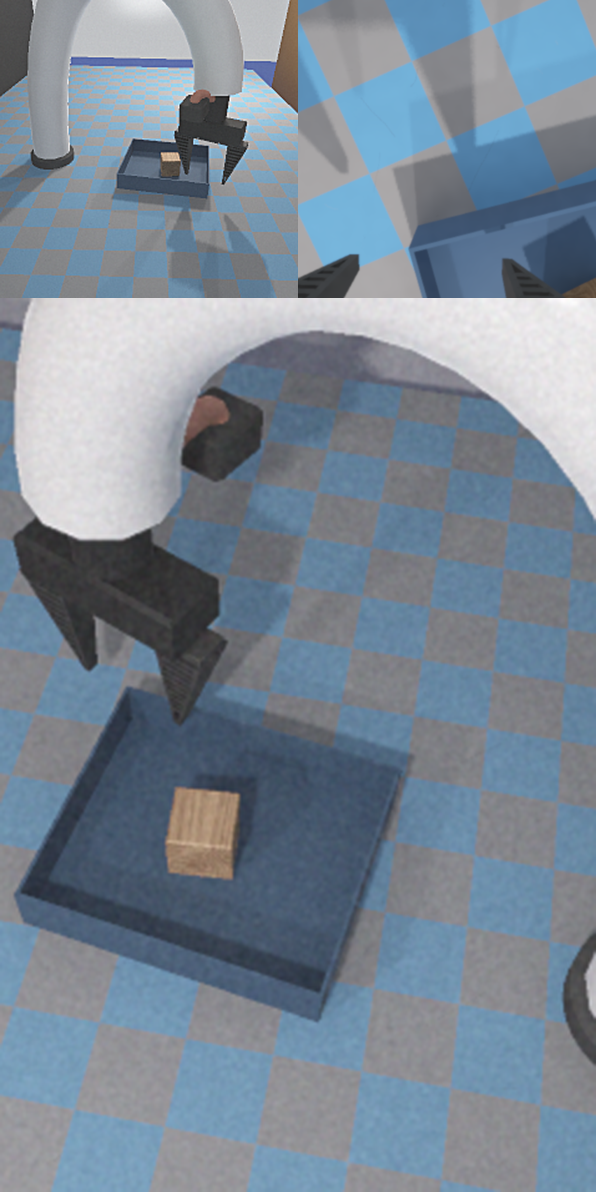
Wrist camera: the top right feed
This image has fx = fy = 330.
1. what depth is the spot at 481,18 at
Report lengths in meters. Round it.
approx. 0.17 m
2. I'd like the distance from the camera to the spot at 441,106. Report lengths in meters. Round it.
approx. 0.18 m
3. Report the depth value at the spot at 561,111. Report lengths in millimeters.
approx. 174 mm
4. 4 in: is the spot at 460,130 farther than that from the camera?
yes
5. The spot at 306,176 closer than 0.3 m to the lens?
yes
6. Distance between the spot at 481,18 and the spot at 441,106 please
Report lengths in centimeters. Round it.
approx. 5 cm
